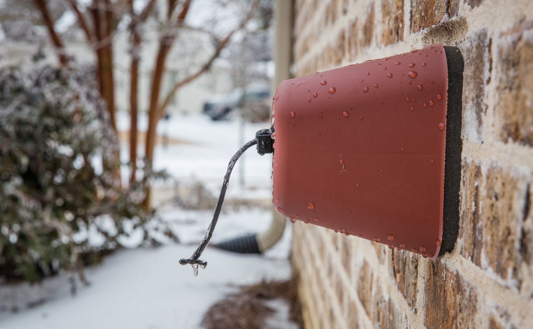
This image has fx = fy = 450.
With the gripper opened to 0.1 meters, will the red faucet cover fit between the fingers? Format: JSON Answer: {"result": false}
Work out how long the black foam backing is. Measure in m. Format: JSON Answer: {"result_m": 0.139}
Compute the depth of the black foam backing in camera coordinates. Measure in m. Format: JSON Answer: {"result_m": 0.307}
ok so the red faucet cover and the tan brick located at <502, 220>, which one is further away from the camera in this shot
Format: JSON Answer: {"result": "red faucet cover"}
